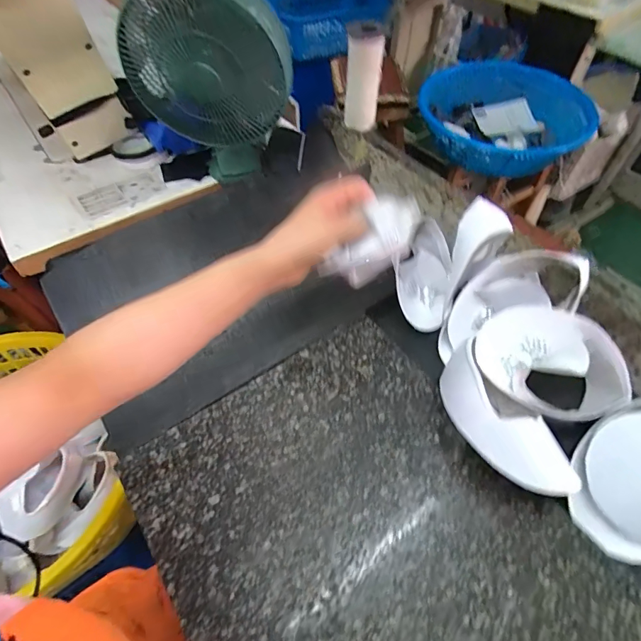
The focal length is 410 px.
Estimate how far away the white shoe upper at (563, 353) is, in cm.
45.7
